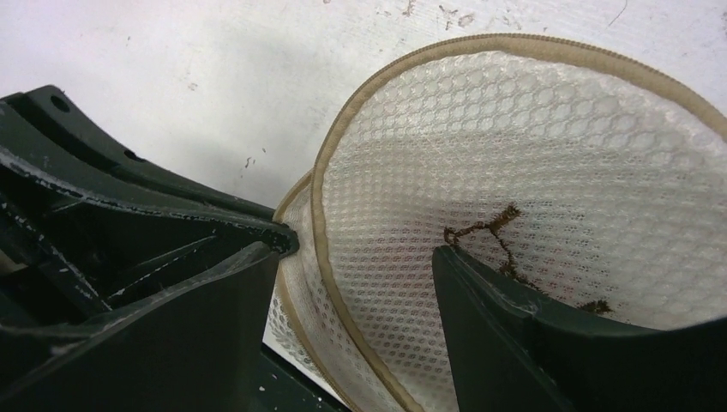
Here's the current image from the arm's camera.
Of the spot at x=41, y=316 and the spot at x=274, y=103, the spot at x=41, y=316 is higher.
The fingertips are 97 mm off the tabletop.
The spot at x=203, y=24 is 0 mm above the tabletop.
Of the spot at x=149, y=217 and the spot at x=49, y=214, the spot at x=149, y=217 is lower.
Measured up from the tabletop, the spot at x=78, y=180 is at 145 mm.
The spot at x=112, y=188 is 135 mm above the tabletop.
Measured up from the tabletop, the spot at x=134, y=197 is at 129 mm.
